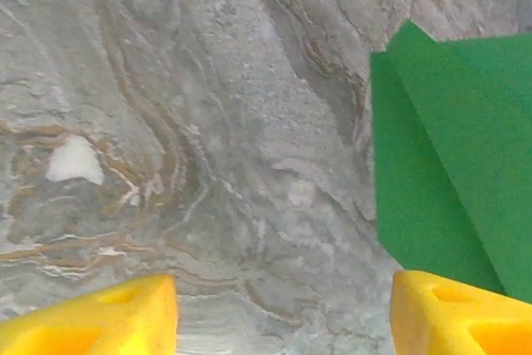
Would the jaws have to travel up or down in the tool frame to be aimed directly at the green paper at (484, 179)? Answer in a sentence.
For pointing at the green paper at (484, 179), the required vertical shift in the end effector's frame is down.

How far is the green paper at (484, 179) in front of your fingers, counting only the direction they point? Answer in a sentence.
To be level with the green paper at (484, 179), the gripper must still advance 10.8 centimeters.

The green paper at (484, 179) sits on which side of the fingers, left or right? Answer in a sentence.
Relative to the gripper, the green paper at (484, 179) is on the right.

